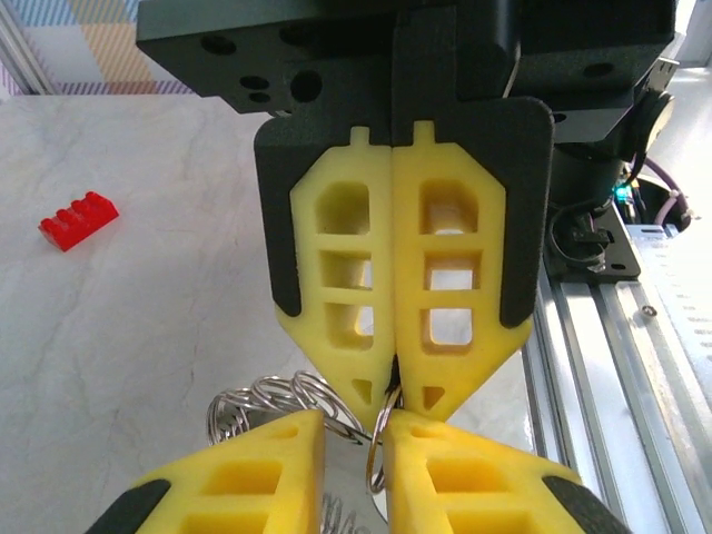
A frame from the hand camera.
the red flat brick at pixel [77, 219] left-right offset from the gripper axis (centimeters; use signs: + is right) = -26.6
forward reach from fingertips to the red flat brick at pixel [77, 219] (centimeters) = 33.3
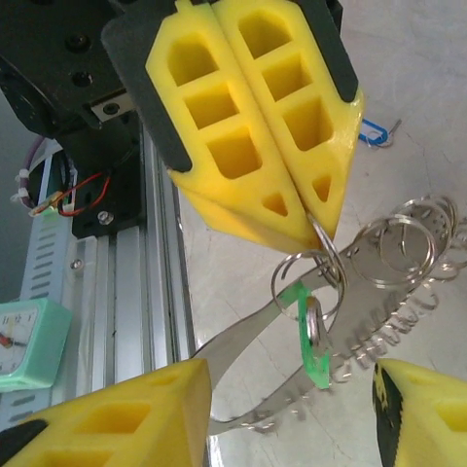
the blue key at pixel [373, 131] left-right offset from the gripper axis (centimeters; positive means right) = 8.3
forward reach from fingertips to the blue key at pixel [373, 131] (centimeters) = 31.3
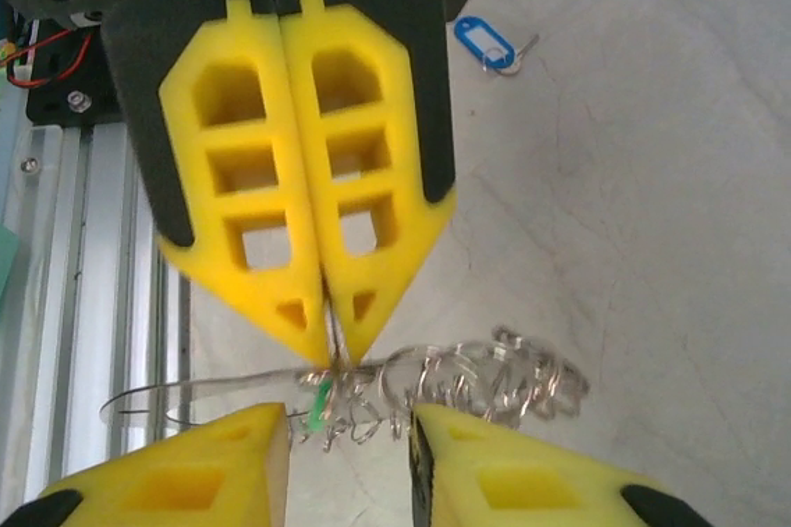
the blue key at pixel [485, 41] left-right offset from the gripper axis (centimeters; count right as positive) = 9.3
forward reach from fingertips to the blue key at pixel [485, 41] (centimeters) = 31.1
